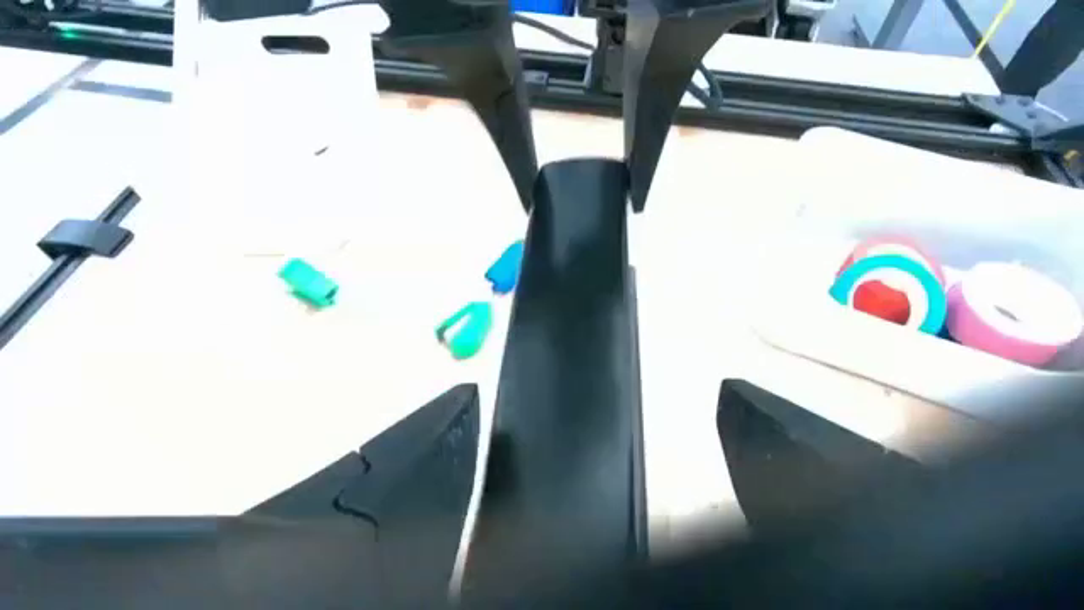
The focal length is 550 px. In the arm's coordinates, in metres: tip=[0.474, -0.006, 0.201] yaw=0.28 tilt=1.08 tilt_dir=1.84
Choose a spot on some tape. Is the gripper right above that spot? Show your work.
Tape: pixel (893, 270)
Going straight down, the gripper lands at: (591, 433)
Offset right in the image: about 0.205 m
Offset up in the image: about 0.181 m
Image right, in the arm's axes = (cos(yaw), sin(yaw)) = (cos(0.28), sin(0.28)) = (0.961, 0.276)
Image up, in the arm's axes = (-sin(yaw), cos(yaw)) = (-0.276, 0.961)
Move = offset right * image right + offset up * image up = 0.205 * (0.961, 0.276) + 0.181 * (-0.276, 0.961) = (0.147, 0.231) m
Target = tip + move = (0.474, -0.006) + (0.147, 0.231) = (0.621, 0.225) m
Length of the move = sqrt(0.147^2 + 0.231^2) = 0.274 m
Lined up (within 0.02 m)? 0.274 >= 0.02, so no
